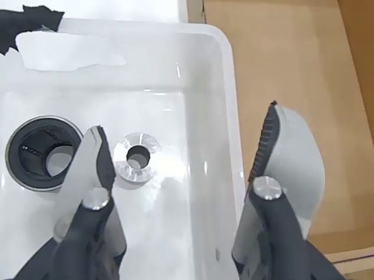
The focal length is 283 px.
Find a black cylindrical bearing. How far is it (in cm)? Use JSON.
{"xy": [39, 160], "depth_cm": 22.7}
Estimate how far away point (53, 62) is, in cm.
22.3
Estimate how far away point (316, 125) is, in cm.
30.9
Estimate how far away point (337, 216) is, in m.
0.29
